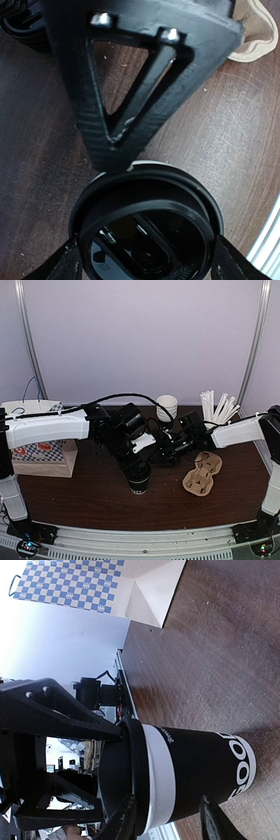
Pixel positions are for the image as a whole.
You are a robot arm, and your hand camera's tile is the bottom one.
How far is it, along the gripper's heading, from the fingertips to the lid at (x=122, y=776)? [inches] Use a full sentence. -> Projected onto the approach axis, the distance from the fingertips to the lid at (x=122, y=776) comes to 0.5 in.
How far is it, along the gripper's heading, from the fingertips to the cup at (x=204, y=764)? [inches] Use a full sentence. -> Projected onto the approach axis, the distance from the fingertips to the cup at (x=204, y=764) comes to 1.3 in.
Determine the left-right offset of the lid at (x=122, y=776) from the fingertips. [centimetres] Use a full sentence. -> With respect to the gripper tips, the lateral displacement of the lid at (x=122, y=776) is 2.5 cm to the left.
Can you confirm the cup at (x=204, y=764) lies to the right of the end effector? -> yes
